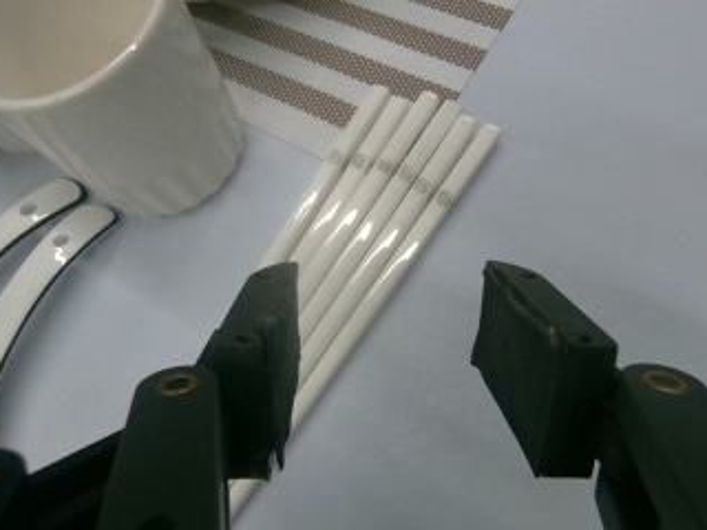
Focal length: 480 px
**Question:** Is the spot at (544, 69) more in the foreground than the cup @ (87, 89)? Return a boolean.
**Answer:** False

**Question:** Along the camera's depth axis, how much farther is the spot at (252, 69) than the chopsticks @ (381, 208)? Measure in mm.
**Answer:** 33

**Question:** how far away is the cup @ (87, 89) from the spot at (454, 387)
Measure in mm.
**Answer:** 129

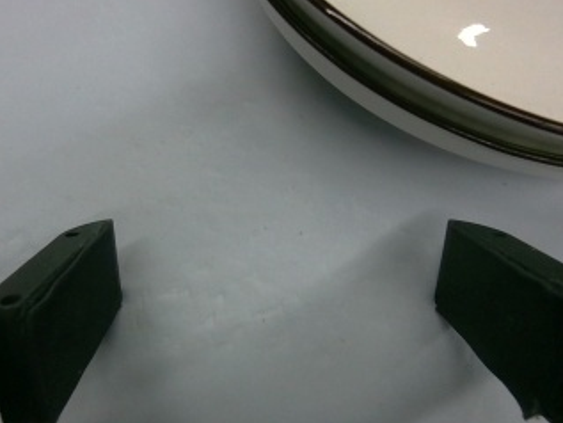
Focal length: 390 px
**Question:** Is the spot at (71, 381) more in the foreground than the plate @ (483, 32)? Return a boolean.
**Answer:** True

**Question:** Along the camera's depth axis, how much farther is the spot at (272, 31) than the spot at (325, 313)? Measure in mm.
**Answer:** 25

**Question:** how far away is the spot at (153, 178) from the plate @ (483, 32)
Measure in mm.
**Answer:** 107

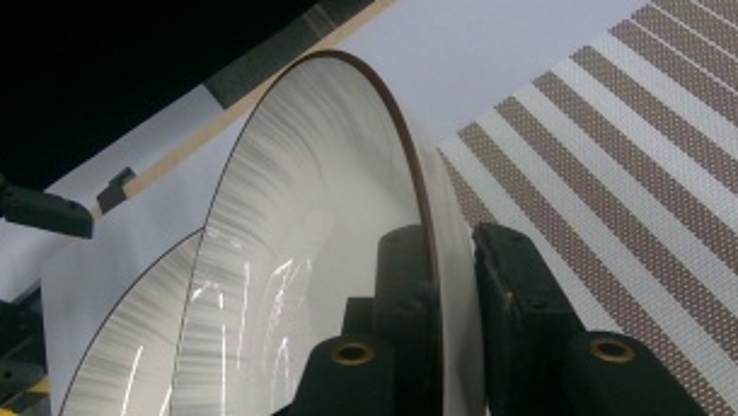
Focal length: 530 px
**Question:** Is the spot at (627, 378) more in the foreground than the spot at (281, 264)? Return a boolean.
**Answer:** True

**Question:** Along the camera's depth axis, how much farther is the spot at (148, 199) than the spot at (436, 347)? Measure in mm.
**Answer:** 266

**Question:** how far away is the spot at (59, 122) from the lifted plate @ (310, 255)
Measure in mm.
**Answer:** 1183

